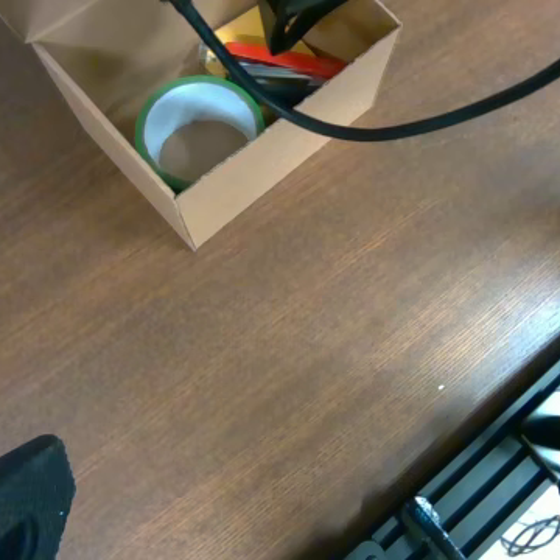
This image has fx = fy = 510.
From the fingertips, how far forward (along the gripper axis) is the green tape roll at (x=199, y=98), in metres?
0.325 m.
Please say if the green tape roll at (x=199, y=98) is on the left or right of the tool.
Left.
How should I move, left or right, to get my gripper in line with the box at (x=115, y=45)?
Left.
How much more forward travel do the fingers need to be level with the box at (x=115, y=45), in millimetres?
319 mm.
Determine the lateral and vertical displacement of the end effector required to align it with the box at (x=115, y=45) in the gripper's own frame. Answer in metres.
Left by 0.146 m; up by 0.065 m.
